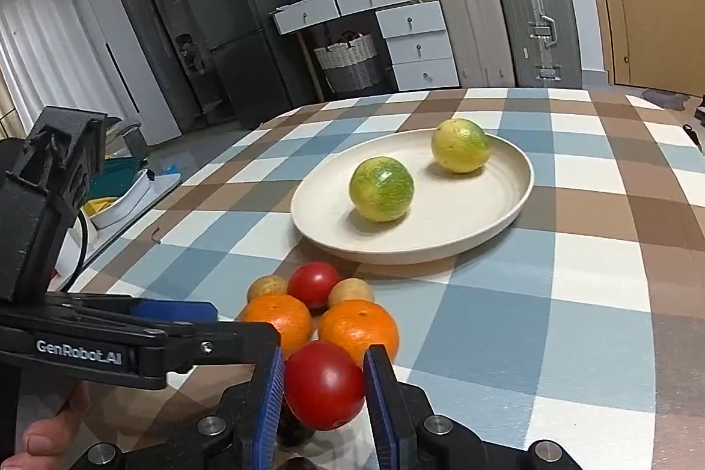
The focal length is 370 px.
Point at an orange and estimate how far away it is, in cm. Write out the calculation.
Location: (353, 326)
Opposite edges: (329, 308), (396, 353)
Size in the image = √((396 − 329)² + (353 − 308)²) = 81 px
Real size ≈ 4.0 cm
Depth = focal length × real size / size in the image = 370 × 4.0 / 81 = 18.3 cm
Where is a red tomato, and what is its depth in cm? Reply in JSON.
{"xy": [323, 377], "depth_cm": 11.6}
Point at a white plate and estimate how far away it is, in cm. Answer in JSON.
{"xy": [453, 215], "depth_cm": 26.5}
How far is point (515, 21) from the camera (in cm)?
125.7
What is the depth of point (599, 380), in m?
0.136
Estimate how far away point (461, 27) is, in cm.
142.4
